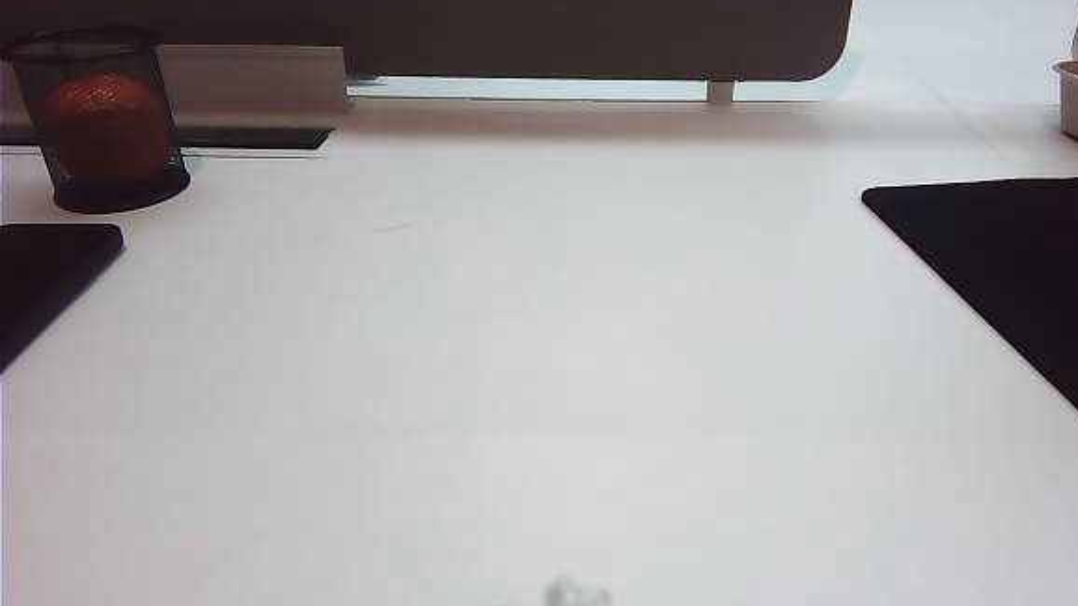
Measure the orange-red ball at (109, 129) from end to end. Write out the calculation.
Real size ≈ 6.7 cm
Edges: (109, 73), (109, 181)
Size in pixels = 181 - 73 = 108 px
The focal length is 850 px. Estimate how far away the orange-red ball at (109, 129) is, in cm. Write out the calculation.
Distance from the camera = focal length × real size / size in pixels = 850 × 6.7 / 108 = 52.7 cm
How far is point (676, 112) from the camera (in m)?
0.731
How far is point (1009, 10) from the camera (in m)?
1.099
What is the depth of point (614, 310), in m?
0.445
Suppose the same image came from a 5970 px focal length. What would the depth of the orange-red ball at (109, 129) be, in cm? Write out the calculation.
Distance from the camera = focal length × real size / size in pixels = 5970 × 6.7 / 108 = 370.4 cm
